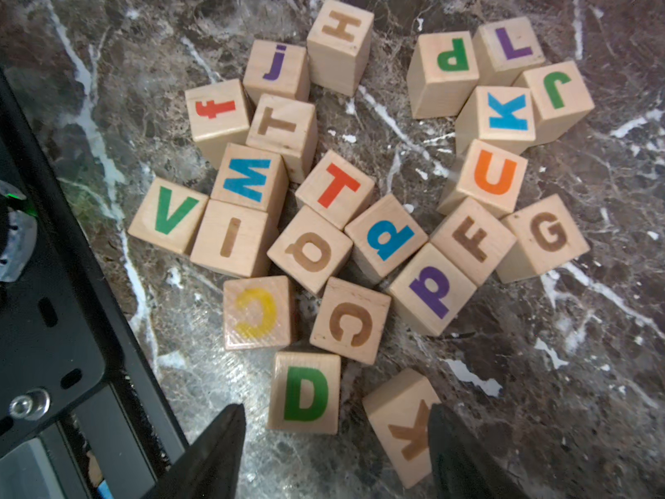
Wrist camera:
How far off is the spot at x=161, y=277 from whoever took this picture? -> 160 millimeters
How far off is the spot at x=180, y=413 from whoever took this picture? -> 143 millimeters
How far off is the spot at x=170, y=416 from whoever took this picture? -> 144 millimeters
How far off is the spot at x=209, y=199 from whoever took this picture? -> 139 millimeters
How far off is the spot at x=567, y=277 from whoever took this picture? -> 159 millimeters
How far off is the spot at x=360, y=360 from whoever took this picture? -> 121 millimeters
